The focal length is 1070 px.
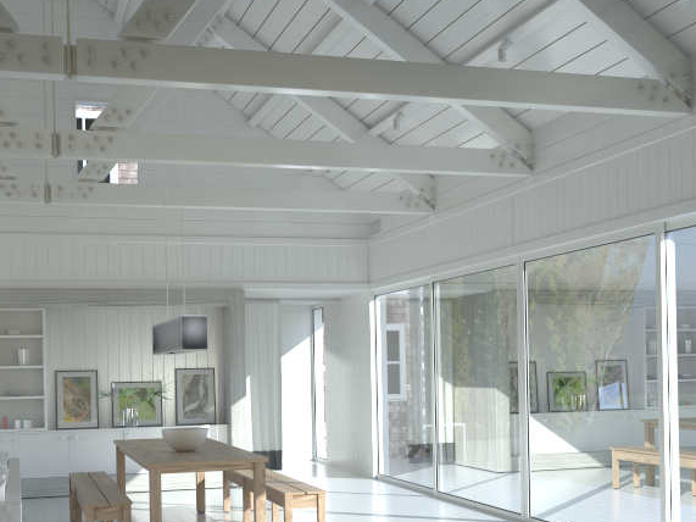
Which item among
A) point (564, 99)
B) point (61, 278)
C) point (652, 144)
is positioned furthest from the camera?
point (61, 278)

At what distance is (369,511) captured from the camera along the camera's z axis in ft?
34.4

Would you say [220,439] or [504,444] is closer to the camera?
[504,444]

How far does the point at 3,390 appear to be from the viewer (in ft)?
42.1

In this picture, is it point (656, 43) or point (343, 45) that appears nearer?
point (656, 43)

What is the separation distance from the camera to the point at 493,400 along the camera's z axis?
10233 millimetres

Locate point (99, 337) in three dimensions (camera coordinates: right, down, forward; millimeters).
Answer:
(-3025, 934, 13083)

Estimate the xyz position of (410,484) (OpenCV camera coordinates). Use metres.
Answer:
(0.73, 2.63, 12.43)

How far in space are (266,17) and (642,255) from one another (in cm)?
475

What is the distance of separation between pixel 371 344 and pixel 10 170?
17.1 feet

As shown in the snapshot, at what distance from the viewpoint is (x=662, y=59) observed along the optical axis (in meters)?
7.24

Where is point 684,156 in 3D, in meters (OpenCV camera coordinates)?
(2.28, -0.70, 7.34)

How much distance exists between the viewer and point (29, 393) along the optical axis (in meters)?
12.9

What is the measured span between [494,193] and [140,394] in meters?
5.40

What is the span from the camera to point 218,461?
7.95 m

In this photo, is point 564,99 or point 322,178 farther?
point 322,178

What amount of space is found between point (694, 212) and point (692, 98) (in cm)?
76

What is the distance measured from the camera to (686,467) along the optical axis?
7.29 m

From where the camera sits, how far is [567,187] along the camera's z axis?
889 centimetres

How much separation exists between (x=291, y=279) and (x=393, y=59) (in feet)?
14.0

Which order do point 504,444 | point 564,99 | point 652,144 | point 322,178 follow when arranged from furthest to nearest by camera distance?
point 322,178 → point 504,444 → point 652,144 → point 564,99

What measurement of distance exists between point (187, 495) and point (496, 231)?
4836 millimetres

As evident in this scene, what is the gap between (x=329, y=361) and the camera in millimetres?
15531
